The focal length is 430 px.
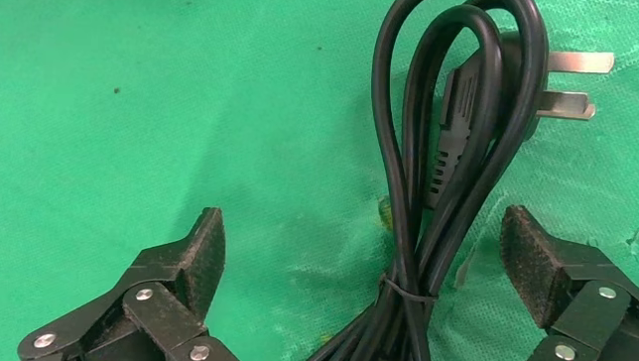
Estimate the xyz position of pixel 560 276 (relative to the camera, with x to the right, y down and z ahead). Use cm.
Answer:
(6.5, 2.6, 11.2)

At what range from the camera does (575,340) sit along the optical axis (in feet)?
0.27

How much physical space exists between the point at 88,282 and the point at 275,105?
4.45 inches

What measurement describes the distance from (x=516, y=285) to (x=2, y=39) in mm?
238

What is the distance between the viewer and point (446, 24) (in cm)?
13.5

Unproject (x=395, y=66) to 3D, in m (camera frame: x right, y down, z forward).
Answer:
(0.029, -0.042, 0.162)

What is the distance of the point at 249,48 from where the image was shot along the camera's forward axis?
174mm

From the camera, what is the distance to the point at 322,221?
0.544 feet

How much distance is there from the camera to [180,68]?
18.1 centimetres

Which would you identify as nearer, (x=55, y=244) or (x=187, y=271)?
(x=187, y=271)

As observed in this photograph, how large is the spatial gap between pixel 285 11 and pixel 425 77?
0.210 ft

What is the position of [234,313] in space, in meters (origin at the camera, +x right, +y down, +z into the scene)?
(-0.034, 0.055, 0.176)

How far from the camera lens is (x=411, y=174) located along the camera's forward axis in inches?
5.64

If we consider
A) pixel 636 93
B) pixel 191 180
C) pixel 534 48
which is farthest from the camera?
pixel 191 180

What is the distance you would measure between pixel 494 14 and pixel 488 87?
46mm

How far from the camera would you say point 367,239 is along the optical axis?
0.529ft

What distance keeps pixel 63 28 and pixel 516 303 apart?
0.22 meters

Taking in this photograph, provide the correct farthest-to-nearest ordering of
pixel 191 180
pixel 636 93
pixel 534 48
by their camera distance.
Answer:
pixel 191 180 → pixel 636 93 → pixel 534 48

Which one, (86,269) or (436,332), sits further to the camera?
(86,269)

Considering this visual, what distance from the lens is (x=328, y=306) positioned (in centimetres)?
16.5

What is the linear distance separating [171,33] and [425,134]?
0.11 meters

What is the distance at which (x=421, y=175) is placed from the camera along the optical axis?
0.477 feet

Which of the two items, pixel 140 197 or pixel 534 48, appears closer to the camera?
pixel 534 48
